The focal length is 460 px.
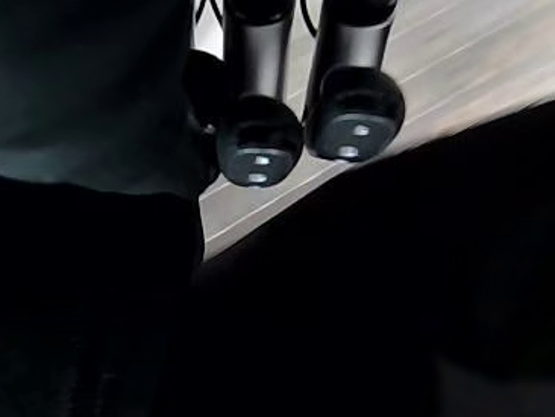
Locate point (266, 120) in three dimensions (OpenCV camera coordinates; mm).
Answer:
(-3, -19, 103)

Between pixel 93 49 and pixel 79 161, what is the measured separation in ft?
0.067

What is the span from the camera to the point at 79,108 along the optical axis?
0.059 metres

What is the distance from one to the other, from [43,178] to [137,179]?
0.63 inches

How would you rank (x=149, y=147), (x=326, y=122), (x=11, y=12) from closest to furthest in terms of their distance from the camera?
(x=11, y=12)
(x=149, y=147)
(x=326, y=122)

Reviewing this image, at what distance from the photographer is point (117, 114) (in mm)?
65

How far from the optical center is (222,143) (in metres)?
0.105

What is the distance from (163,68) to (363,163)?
7.0 centimetres

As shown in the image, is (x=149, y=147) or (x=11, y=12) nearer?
(x=11, y=12)

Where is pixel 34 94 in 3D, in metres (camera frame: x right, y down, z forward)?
(-0.030, -0.014, 0.054)

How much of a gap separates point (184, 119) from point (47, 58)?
1.19 inches

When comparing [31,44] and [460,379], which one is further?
[460,379]

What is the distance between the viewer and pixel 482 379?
0.096 metres

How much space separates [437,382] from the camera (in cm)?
9.6

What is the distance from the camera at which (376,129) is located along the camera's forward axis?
107 millimetres

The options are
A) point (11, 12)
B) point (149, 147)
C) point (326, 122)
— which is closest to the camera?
point (11, 12)

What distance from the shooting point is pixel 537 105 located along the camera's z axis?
0.123 meters

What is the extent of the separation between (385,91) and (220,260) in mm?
56

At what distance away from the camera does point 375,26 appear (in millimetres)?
113

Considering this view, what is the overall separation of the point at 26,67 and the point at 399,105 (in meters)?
0.079

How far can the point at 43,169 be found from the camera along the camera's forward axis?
6.8 cm

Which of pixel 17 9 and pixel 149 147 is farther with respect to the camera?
pixel 149 147

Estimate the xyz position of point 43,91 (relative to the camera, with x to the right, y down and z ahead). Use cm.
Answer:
(-2.9, -1.5, 5.4)
